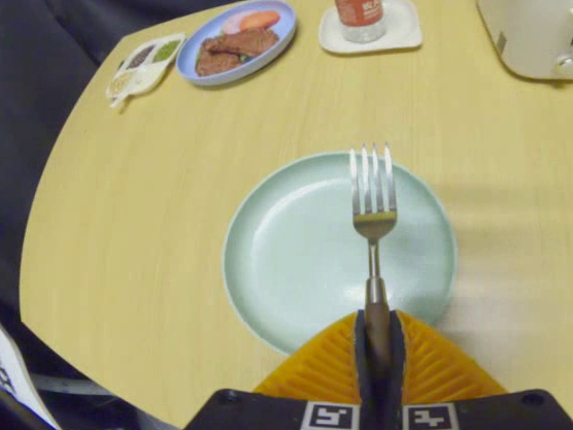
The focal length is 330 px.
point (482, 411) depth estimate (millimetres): 57
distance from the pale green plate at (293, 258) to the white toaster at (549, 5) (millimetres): 364
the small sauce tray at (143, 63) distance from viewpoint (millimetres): 516
